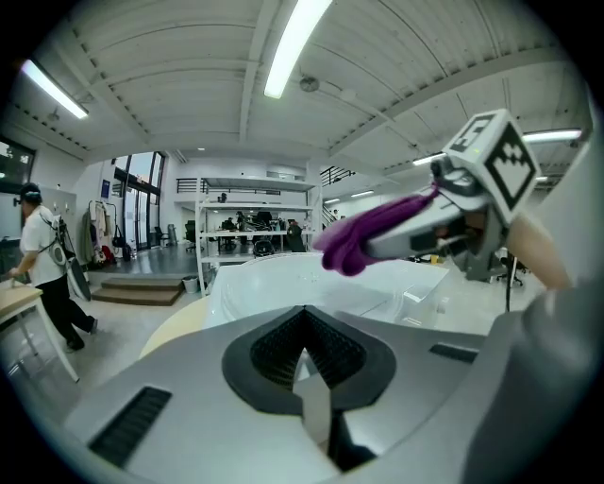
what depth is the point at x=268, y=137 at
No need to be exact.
2.4 m

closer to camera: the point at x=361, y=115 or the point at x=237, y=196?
The point at x=361, y=115

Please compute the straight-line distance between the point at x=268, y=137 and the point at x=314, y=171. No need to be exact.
1.2 m

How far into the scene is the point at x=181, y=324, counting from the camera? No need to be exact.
0.4 m

